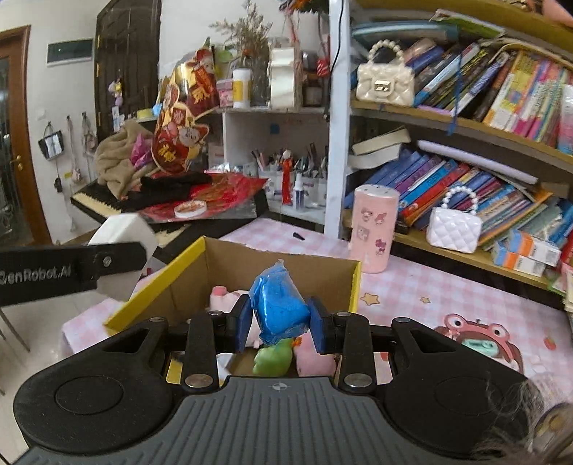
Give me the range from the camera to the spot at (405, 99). Depth: 464 mm.
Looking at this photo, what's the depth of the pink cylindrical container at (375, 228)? I'd estimate 481 mm.
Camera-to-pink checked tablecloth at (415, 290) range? Depth: 472 mm.
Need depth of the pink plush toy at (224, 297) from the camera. 338 mm, roughly.
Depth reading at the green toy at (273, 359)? Roughly 288 mm.
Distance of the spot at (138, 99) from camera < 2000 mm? yes
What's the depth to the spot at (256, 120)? Its depth is about 912 mm.
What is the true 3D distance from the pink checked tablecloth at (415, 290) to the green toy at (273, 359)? That's roughly 322 mm.
